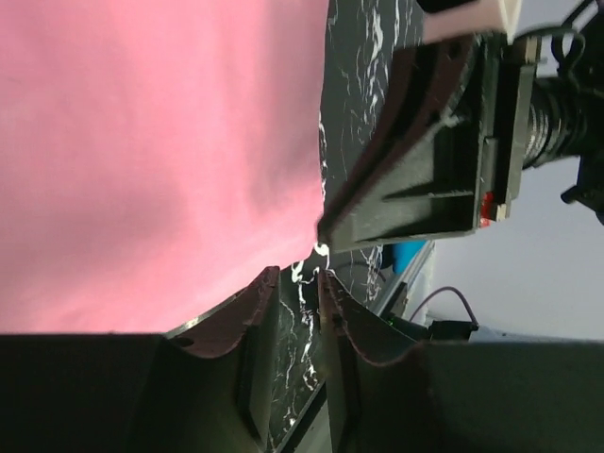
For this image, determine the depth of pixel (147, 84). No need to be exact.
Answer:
Pixel (147, 84) sits about 150 mm away.
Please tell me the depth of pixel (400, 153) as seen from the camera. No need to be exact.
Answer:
Around 181 mm.
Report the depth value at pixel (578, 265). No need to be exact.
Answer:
Close to 671 mm.
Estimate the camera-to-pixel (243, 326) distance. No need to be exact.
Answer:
Looks like 87 mm.
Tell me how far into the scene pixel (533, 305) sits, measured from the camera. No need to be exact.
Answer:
Maybe 758 mm.
